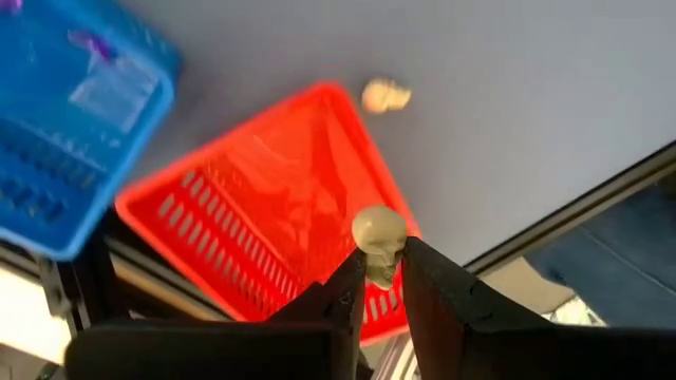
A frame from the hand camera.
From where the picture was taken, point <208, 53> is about 17.2 centimetres away.
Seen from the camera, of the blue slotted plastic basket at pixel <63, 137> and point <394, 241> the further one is the blue slotted plastic basket at pixel <63, 137>.
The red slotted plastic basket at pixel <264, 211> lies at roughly 21.9 centimetres from the camera.
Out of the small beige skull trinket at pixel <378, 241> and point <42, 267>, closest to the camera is the small beige skull trinket at pixel <378, 241>.
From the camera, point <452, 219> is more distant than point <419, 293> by 16.0 centimetres.
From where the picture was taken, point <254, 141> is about 19.3 centimetres away.
